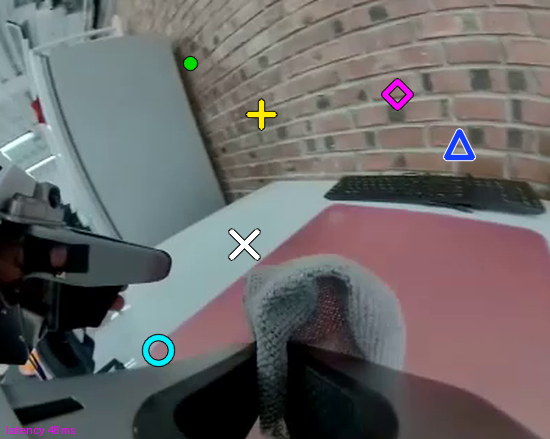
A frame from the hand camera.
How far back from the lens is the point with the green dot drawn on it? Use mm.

790 millimetres

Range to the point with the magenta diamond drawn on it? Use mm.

408 millimetres

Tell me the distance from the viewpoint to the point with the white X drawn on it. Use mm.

399 millimetres

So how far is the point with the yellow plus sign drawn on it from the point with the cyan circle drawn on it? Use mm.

725 millimetres

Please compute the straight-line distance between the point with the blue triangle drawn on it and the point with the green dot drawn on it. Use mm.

1026 millimetres

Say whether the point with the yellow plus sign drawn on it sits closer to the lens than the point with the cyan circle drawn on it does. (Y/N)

N

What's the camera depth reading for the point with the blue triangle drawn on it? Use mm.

363 millimetres

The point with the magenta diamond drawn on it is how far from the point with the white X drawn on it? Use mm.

477 millimetres

